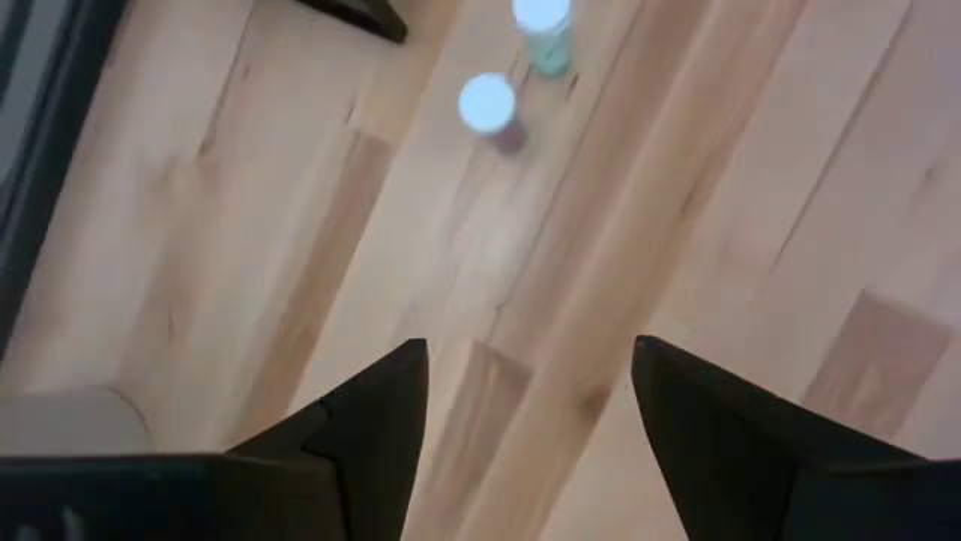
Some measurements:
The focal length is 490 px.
**how far ahead of the gripper tips is the white cap at (488, 102) along its axis**
13.8 cm

**How far the fingers are from the bottle at (551, 53)?**
18.9 cm

**teleop check: sideways distance from claw to the white cap at (488, 102)?**
0.9 cm to the left

